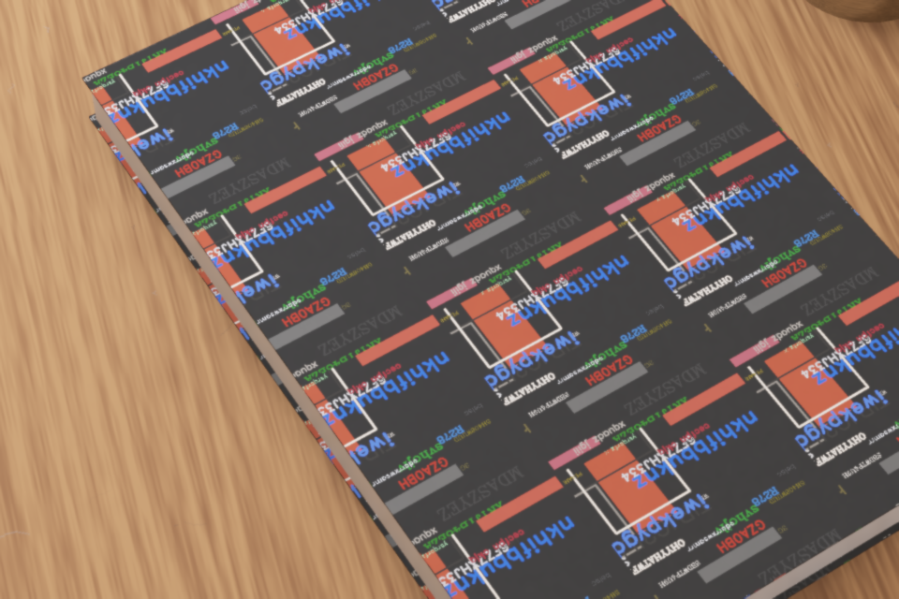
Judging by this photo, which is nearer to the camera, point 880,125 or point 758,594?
point 758,594

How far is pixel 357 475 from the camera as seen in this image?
0.658 m

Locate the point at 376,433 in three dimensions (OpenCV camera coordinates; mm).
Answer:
(-20, 37, 651)

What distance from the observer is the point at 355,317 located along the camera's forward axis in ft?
2.205

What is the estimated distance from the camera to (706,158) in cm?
70.6

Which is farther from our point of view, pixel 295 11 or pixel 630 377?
pixel 295 11

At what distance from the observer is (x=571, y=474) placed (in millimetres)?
646

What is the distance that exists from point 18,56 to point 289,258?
129 mm

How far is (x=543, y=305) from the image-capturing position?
0.676 metres

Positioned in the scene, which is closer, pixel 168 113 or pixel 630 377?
pixel 630 377

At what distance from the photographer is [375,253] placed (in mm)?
684

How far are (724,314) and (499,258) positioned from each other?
0.219ft

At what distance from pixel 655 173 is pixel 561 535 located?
0.411 ft

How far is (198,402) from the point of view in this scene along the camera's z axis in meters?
0.679

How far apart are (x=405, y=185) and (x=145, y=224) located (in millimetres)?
81

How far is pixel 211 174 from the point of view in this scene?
0.699 meters

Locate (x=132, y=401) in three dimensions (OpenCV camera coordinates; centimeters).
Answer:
(-9.1, 3.0, 67.9)

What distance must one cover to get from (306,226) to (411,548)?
0.346 feet

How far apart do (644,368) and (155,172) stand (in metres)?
0.157

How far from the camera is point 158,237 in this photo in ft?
2.331

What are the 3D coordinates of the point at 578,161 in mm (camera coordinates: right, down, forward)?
(38, -41, 704)
